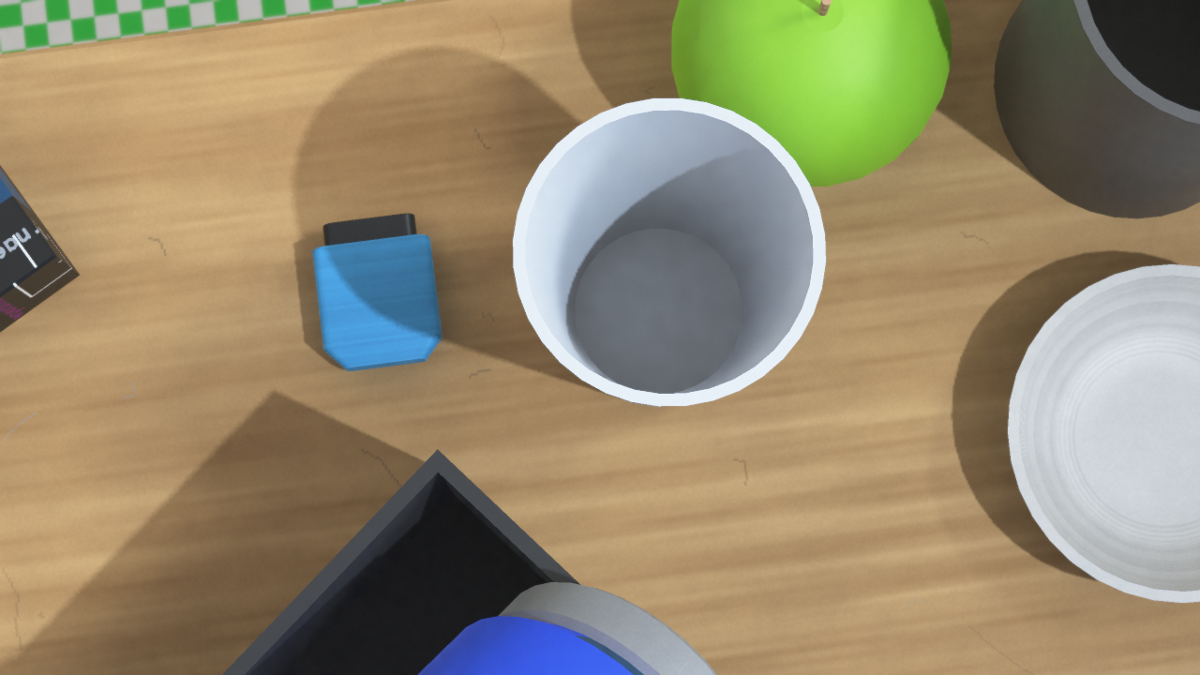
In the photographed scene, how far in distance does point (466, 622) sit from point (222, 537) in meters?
0.07

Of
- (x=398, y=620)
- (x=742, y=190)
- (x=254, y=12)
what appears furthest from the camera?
(x=254, y=12)

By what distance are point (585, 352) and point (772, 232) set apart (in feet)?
0.25

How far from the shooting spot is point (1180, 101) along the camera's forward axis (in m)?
0.68

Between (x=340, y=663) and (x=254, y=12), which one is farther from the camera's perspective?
(x=254, y=12)

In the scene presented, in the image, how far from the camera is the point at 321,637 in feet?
2.16

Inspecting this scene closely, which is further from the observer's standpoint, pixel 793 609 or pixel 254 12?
pixel 254 12

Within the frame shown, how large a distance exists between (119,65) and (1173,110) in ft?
0.97

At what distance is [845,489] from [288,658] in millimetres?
160

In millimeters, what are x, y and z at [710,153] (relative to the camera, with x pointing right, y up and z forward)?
(28, 47, 606)

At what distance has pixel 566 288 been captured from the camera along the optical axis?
0.65 metres

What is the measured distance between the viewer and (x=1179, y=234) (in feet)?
2.22

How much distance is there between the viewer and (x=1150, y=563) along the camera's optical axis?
65.3 cm

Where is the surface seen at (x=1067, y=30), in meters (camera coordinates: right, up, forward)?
(0.114, 0.075, 0.587)

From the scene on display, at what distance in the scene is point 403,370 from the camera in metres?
0.67

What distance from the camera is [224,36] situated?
0.69 meters

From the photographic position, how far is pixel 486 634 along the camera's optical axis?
561 millimetres
